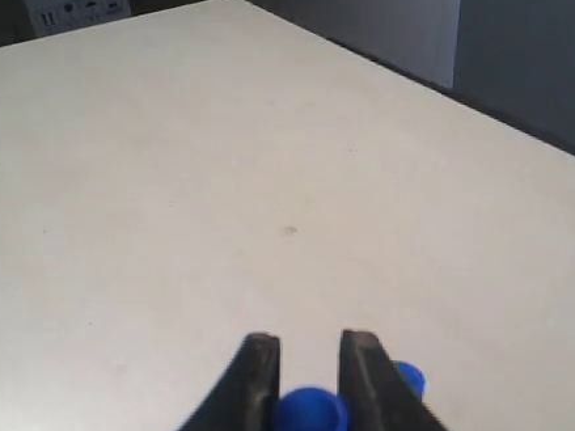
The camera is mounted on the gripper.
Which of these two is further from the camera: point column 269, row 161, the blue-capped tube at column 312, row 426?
point column 269, row 161
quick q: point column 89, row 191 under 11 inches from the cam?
no
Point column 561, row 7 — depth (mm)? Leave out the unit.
741
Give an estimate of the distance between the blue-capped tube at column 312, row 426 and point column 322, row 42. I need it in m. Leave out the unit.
0.535
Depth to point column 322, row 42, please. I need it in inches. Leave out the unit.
23.4
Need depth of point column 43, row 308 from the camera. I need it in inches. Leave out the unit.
13.0
